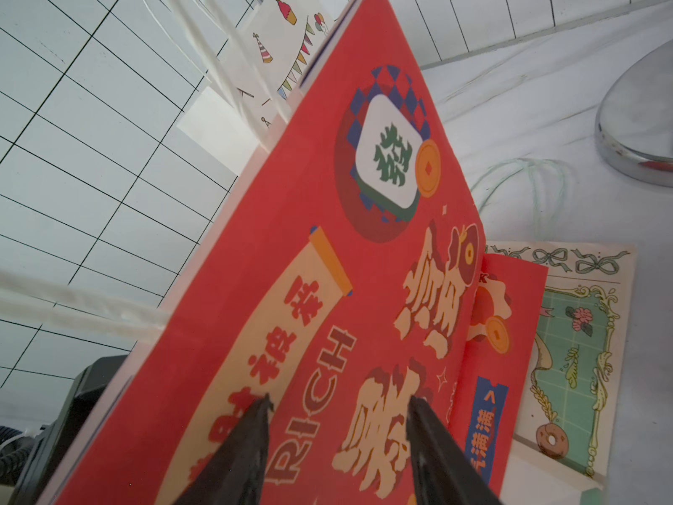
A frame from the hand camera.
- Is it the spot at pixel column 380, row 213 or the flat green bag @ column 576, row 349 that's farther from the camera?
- the flat green bag @ column 576, row 349
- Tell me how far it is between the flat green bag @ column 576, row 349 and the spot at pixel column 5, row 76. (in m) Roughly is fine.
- 0.83 m
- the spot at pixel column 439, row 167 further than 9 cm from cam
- yep
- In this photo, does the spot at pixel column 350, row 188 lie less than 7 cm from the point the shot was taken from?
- nope
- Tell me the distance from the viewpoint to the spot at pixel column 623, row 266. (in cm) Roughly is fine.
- 22 cm
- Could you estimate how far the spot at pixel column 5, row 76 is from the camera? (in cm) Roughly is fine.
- 46 cm
